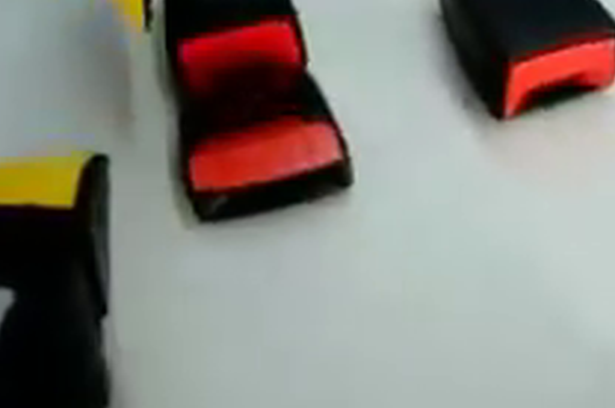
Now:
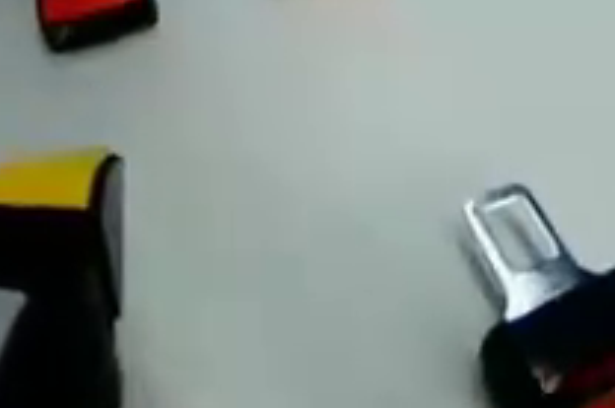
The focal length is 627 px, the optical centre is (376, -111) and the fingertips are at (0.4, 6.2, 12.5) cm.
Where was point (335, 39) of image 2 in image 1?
[574, 193]
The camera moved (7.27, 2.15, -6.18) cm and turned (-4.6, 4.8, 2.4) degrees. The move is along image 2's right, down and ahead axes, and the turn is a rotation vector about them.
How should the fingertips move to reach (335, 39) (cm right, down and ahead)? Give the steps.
Match in image 1: (574, 193)
Lens distortion: too large to triangulate
Estimated depth ≈ 24.4 cm
Right of the camera ≈ -1.6 cm
Down from the camera ≈ 6.0 cm
Offset = (right, down, depth) - fingertips = (-1.6, 6.0, 24.4) - (0.4, 6.2, 12.5) = (-2.0, -0.2, 11.9) cm
Is that point where the fingertips would close? no
